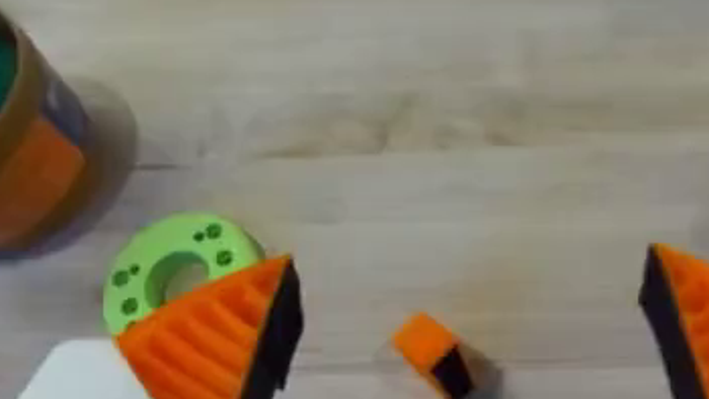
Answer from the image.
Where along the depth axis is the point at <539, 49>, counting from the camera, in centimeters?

47.2 cm

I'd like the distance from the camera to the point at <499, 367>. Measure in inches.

15.3 in

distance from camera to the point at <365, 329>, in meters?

0.417 m

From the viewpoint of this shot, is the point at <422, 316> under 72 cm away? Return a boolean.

true

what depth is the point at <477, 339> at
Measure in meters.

0.398 m

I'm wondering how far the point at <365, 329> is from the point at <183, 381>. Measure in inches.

11.2 in

